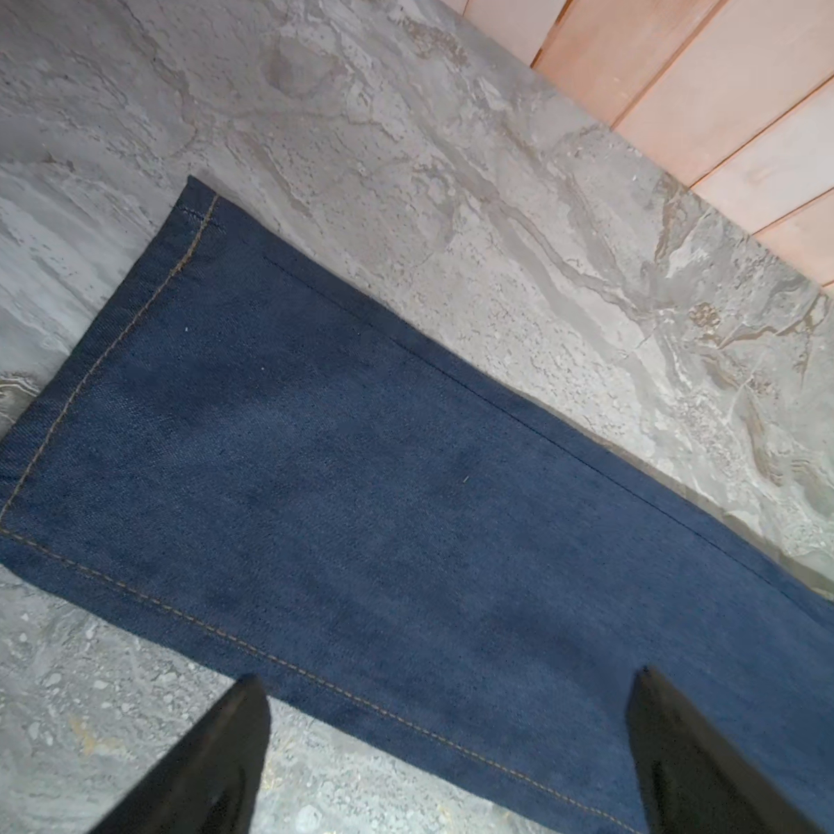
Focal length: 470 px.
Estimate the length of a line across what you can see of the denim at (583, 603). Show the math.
Real size ≈ 18.0 cm
Edge pixels: (463, 787), (662, 484)
Apparent size = √((662 - 463)² + (787 - 484)²) = 363 px
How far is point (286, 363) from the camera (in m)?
0.213
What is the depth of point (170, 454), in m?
0.195
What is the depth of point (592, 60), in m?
0.279
